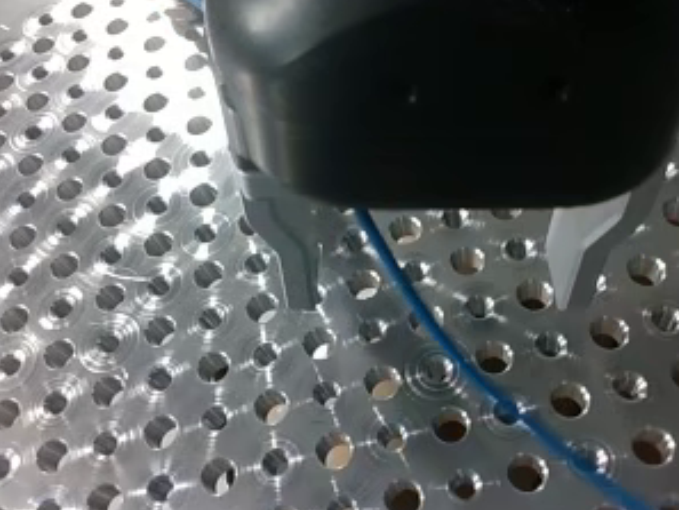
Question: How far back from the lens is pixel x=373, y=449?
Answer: Looks like 6.4 inches.

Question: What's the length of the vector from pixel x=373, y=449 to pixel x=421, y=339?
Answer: About 1.2 inches.

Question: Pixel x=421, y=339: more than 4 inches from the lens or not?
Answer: Yep

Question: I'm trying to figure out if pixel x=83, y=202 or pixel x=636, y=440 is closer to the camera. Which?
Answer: Pixel x=636, y=440 is closest.

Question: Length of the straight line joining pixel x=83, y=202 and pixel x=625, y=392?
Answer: Just about 6.6 inches.

